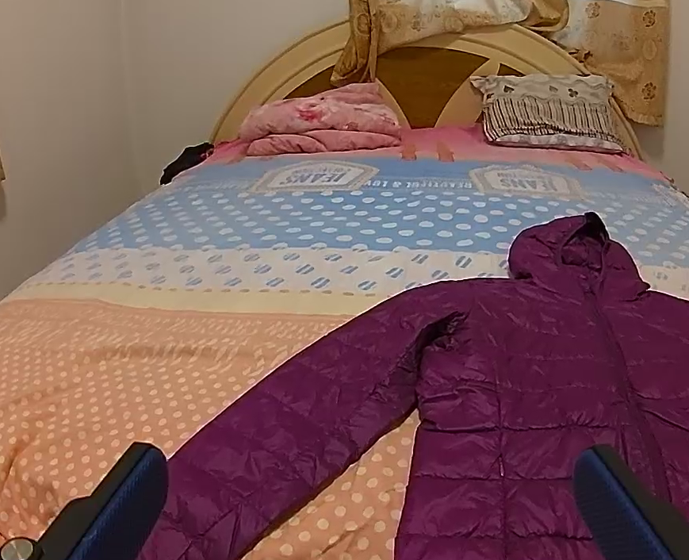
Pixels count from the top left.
| range to the spot at [47, 432] (centimetres) | 43.9 |
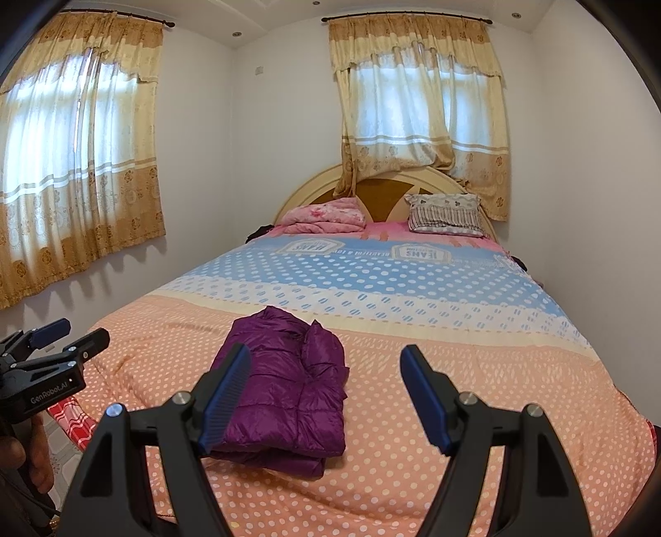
| range to the spot at [241, 455] (centimetres) | 26.7 |
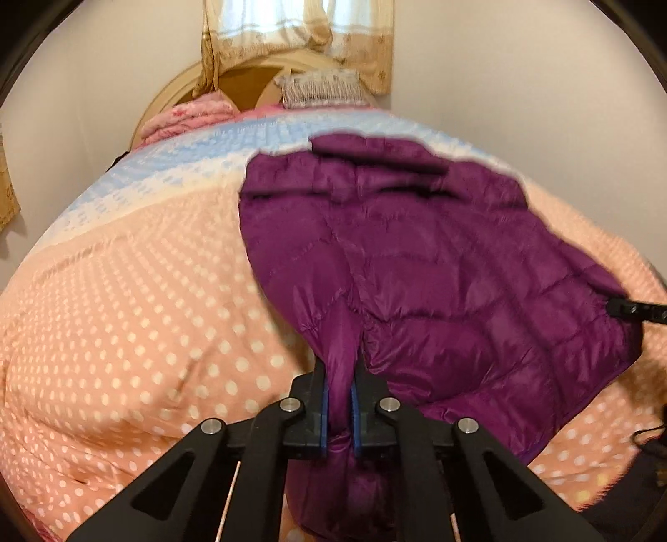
| range to the spot at [269, 423] (centimetres) | 6.8 |
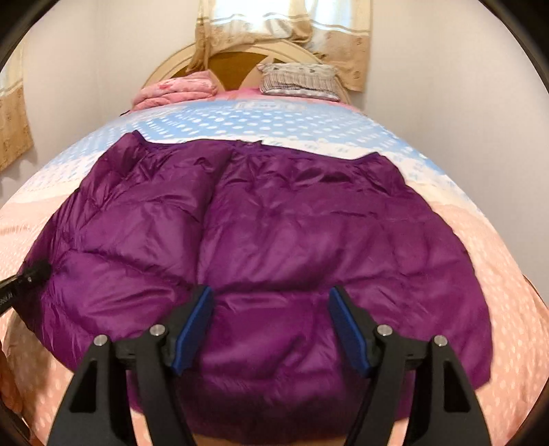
| range to the spot at [273, 78] (centimetres) | 112.9 |
